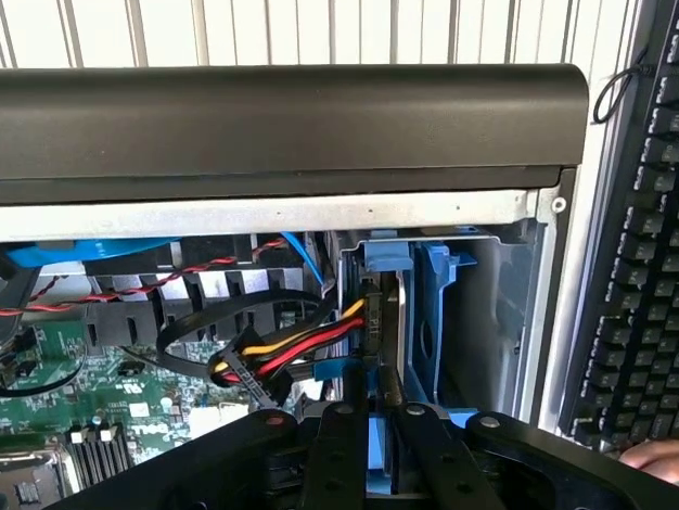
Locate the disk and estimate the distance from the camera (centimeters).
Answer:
(384,321), 16.8 centimeters

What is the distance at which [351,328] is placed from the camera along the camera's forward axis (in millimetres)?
160

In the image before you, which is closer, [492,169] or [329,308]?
[492,169]

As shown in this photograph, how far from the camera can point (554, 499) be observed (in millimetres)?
87

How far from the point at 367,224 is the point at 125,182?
7.4 cm

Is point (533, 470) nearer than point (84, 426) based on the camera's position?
Yes

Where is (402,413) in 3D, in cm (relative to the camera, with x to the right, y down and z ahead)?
(1.6, 3.9, 10.5)

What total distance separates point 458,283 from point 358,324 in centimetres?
8.0

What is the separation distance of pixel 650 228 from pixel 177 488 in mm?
330

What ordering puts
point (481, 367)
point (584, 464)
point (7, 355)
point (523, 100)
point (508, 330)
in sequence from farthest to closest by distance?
point (7, 355) → point (481, 367) → point (508, 330) → point (523, 100) → point (584, 464)

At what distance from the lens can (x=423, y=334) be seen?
0.21m

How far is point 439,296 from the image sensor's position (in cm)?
18.6

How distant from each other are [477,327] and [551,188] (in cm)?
9.1

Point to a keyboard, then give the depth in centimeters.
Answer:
(642, 267), 30.0 centimeters

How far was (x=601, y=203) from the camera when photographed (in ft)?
1.07

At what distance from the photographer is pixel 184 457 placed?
0.280 ft

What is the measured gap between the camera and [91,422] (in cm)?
32.1

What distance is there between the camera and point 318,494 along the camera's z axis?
7.1 cm

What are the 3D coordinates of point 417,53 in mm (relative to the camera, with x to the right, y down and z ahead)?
(52, -134, 285)
